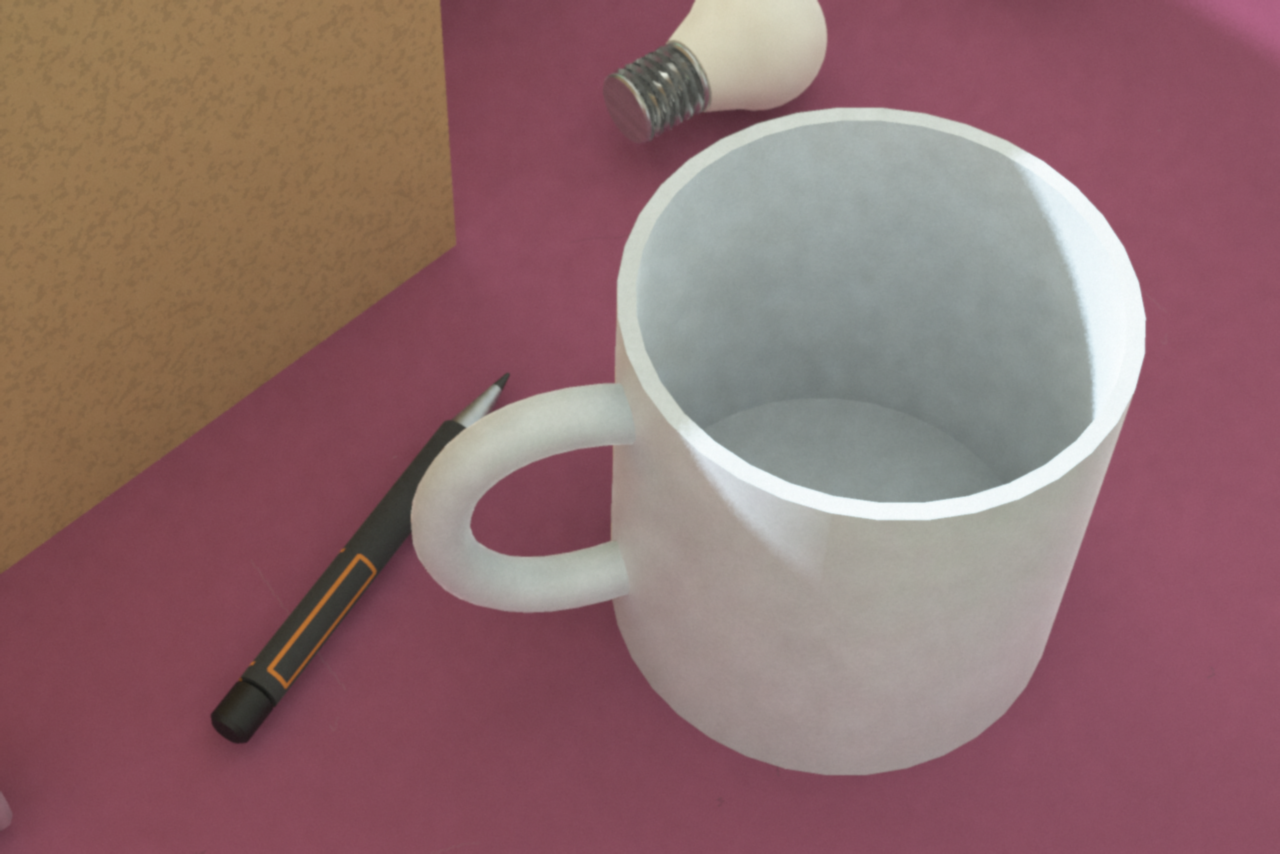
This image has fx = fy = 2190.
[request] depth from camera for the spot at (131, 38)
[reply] 35.2 centimeters
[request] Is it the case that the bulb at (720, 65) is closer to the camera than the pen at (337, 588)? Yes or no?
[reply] no
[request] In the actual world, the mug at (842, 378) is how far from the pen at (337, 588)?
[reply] 10.7 centimeters
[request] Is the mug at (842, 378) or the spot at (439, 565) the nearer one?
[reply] the spot at (439, 565)
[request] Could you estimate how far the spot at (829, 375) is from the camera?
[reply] 43.2 centimeters
